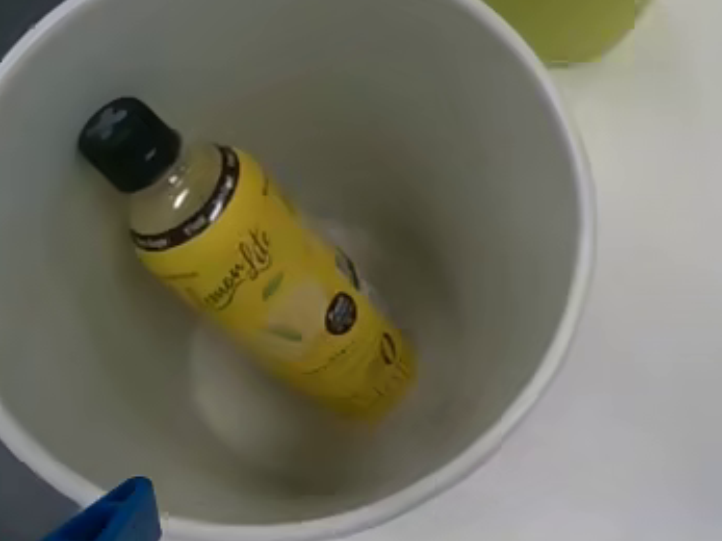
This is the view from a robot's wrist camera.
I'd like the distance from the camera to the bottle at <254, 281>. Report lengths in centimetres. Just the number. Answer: 32.7
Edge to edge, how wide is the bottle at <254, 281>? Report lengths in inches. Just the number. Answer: 2.2
